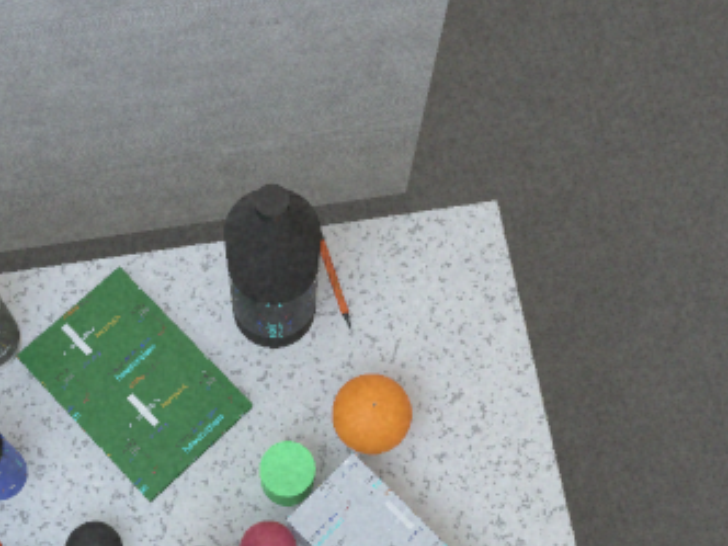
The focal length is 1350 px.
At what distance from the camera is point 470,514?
1380 millimetres

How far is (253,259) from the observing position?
46.93 inches

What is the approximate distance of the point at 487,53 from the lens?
2318 millimetres

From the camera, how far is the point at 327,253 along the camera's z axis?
1.452 metres

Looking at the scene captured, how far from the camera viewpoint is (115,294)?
141.7 centimetres

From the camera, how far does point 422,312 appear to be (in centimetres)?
144.5

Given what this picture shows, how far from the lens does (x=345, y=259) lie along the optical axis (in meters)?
1.459
